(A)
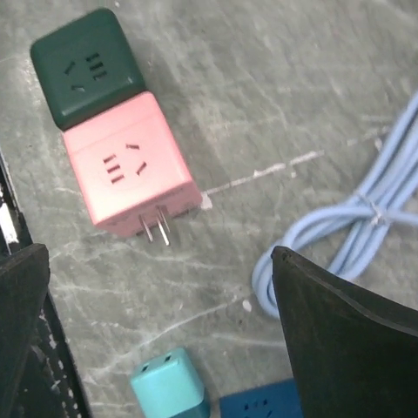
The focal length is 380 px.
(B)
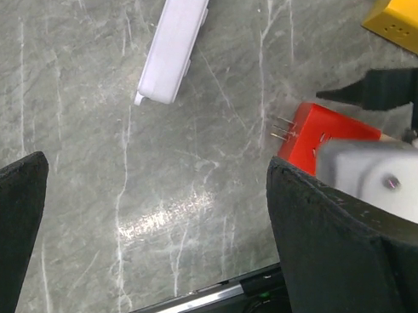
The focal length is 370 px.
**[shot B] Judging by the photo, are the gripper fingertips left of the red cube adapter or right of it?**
Left

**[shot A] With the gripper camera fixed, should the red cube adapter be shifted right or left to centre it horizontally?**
Right

